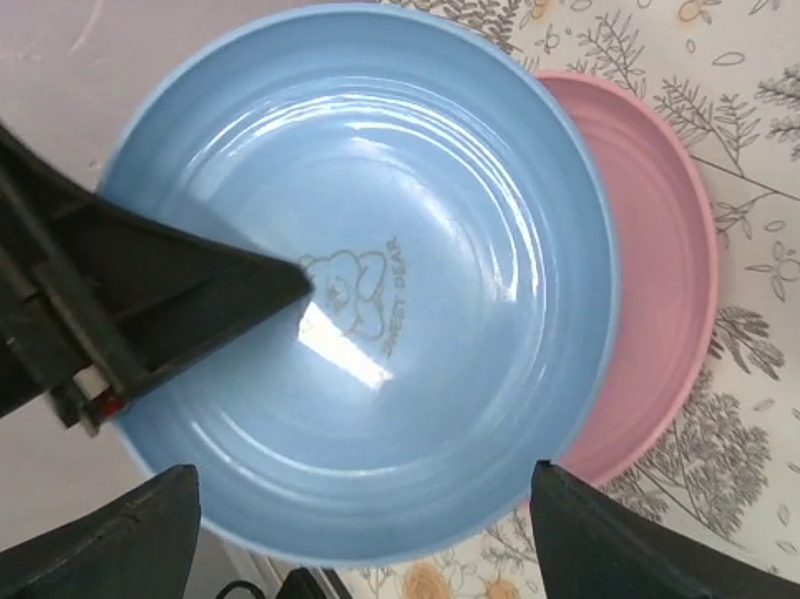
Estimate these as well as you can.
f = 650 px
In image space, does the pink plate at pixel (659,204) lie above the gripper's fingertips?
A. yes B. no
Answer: A. yes
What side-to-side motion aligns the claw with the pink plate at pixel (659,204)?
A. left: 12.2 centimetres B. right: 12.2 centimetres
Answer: B. right: 12.2 centimetres
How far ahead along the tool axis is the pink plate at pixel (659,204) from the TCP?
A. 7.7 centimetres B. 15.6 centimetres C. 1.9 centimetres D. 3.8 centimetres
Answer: B. 15.6 centimetres
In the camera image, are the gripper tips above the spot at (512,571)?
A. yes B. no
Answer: A. yes
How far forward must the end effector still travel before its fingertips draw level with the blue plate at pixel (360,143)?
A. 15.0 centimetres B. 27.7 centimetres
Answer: A. 15.0 centimetres
